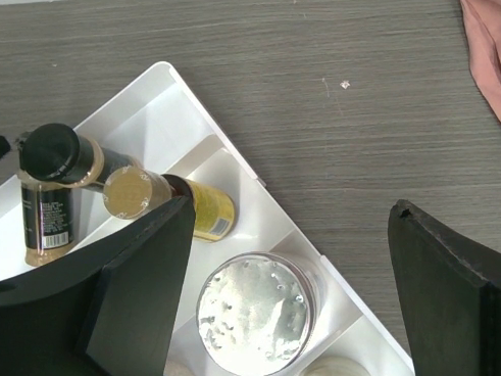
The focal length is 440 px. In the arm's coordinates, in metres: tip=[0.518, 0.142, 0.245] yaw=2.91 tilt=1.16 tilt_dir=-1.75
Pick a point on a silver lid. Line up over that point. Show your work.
Silver lid: pixel (257, 308)
Where the gripper would land: (320, 250)
Gap right in the picture ≈ -0.024 m
Gap up in the picture ≈ -0.036 m
Picture right, in the arm's axes = (cos(yaw), sin(yaw)) = (cos(2.91), sin(2.91)) = (-0.973, 0.230)
Picture up, in the arm's axes = (-sin(yaw), cos(yaw)) = (-0.230, -0.973)
Move = gap right × picture right + gap up × picture up = -0.024 × (-0.973, 0.230) + (-0.036) × (-0.230, -0.973) = (0.032, 0.030) m
Target = tip + move = (0.518, 0.142) + (0.032, 0.030) = (0.550, 0.172) m
Length of the move = √(0.032² + 0.030²) = 0.044 m
Lined up before the move (within 0.02 m)? 0.044 ≥ 0.02, so no
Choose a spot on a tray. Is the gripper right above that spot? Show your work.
Tray: pixel (155, 124)
Where the gripper would land: (320, 250)
Gap right in the picture ≈ -0.150 m
Gap up in the picture ≈ 0.116 m
Picture right, in the arm's axes = (cos(yaw), sin(yaw)) = (cos(2.91), sin(2.91)) = (-0.973, 0.230)
Picture up, in the arm's axes = (-sin(yaw), cos(yaw)) = (-0.230, -0.973)
Move = gap right × picture right + gap up × picture up = -0.150 × (-0.973, 0.230) + 0.116 × (-0.230, -0.973) = (0.119, -0.147) m
Target = tip + move = (0.518, 0.142) + (0.119, -0.147) = (0.637, -0.005) m
Length of the move = √(0.119² + (-0.147)²) = 0.189 m
Lined up (within 0.02 m)? 0.189 ≥ 0.02, so no
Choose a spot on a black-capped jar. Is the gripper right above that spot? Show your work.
Black-capped jar: pixel (64, 158)
Where the gripper would land: (320, 250)
Gap right in the picture ≈ -0.164 m
Gap up in the picture ≈ 0.056 m
Picture right, in the arm's axes = (cos(yaw), sin(yaw)) = (cos(2.91), sin(2.91)) = (-0.973, 0.230)
Picture up, in the arm's axes = (-sin(yaw), cos(yaw)) = (-0.230, -0.973)
Move = gap right × picture right + gap up × picture up = -0.164 × (-0.973, 0.230) + 0.056 × (-0.230, -0.973) = (0.147, -0.092) m
Target = tip + move = (0.518, 0.142) + (0.147, -0.092) = (0.665, 0.050) m
Length of the move = √(0.147² + (-0.092)²) = 0.173 m
Lined up (within 0.02 m)? 0.173 ≥ 0.02, so no
